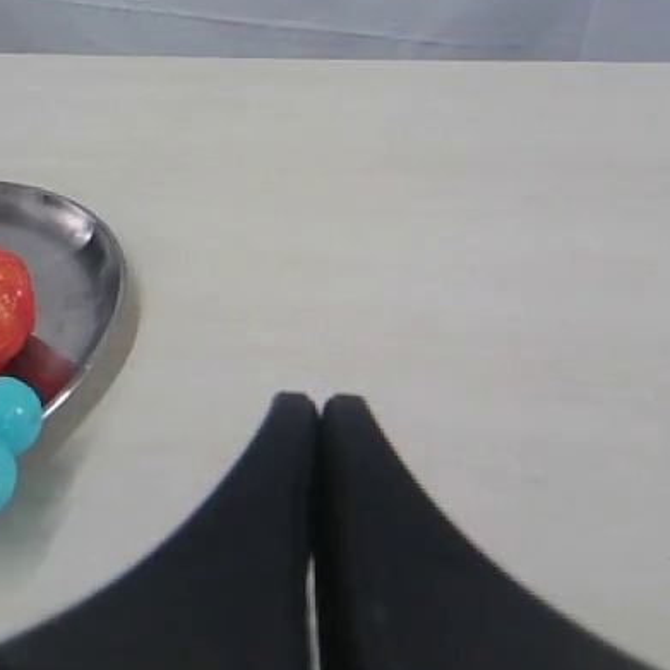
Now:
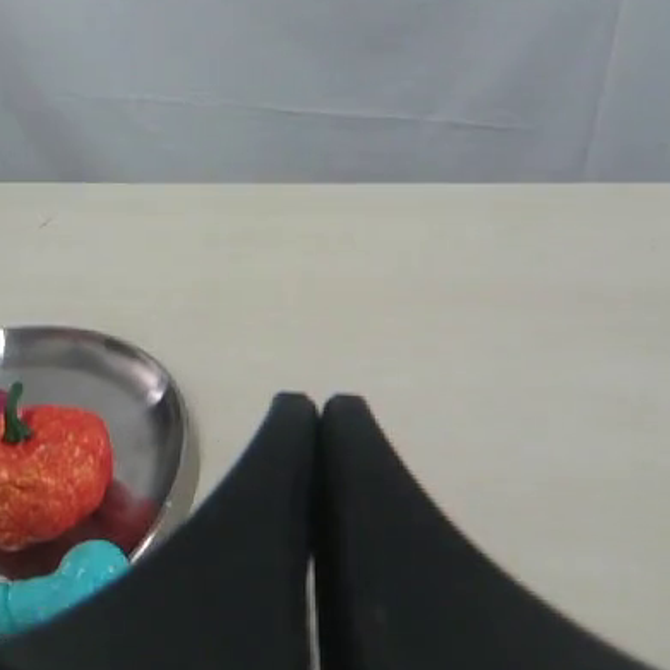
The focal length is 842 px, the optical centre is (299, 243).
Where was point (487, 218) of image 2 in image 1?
[471, 93]
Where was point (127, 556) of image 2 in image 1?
[42, 399]
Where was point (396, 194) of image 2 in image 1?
[372, 69]
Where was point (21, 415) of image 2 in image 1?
out of view
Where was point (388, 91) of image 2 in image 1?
out of view
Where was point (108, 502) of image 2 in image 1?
[28, 356]
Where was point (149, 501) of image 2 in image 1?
[76, 353]
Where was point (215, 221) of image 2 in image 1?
[170, 91]
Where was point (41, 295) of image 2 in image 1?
out of view
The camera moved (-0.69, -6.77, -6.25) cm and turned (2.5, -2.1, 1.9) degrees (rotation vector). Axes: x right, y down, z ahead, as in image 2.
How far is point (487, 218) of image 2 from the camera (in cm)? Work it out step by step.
In image 1: (471, 93)
Lens distortion: small
With the camera's turn undone = (471, 93) rotated by (-2.5, 2.1, -1.9) degrees = (498, 123)
Shift in y = 123 - 218 = -95 px
Pixels from centre = 123 - 243 = -120 px
Depth = (focal length * move down - pixels from centre * move ahead) / shift = (842 * (-6.77) - (-120) * (-6.25)) / (-95) = (-5700.34 - 750) / (-95) = -6450.34 / (-95) = 67.9 cm
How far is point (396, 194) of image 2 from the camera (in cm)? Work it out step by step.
In image 1: (372, 69)
Lens distortion: small
With the camera's turn undone = (372, 69) rotated by (-2.5, 2.1, -1.9) degrees = (397, 104)
Shift in y = 104 - 194 = -90 px
Pixels from centre = 104 - 243 = -139 px
Depth = (focal length * move down - pixels from centre * move ahead) / shift = (842 * (-6.77) - (-139) * (-6.25)) / (-90) = (-5700.34 - 868.75) / (-90) = -6569.09 / (-90) = 73.0 cm
